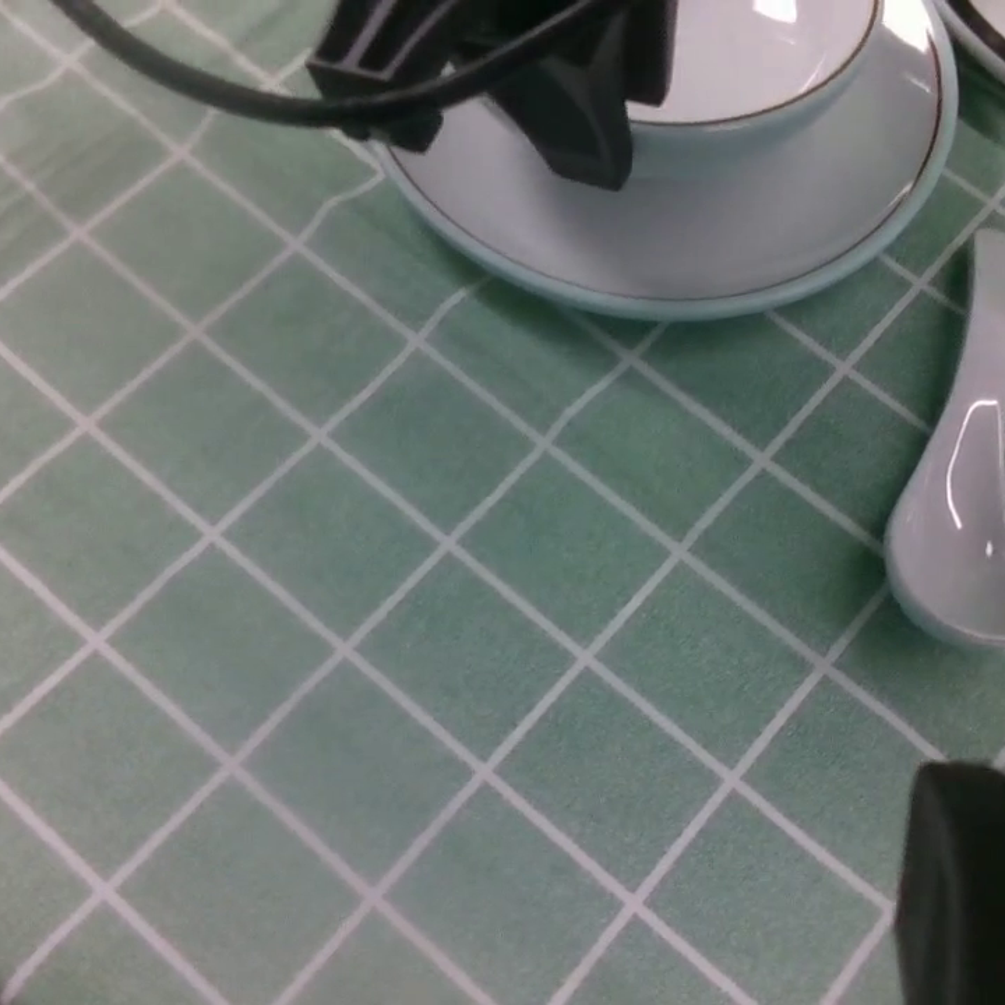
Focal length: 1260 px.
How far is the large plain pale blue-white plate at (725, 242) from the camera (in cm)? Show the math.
Physical size ≈ 15.5 cm
Edges: (456, 246), (955, 123)
Apparent size = √((955 − 456)² + (246 − 123)²) = 514 px
Depth = focal length × physical size ÷ apparent size = 1260 × 15.5 ÷ 514 = 38.0 cm
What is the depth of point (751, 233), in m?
0.371
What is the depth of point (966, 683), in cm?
33.3
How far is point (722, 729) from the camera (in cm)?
32.3
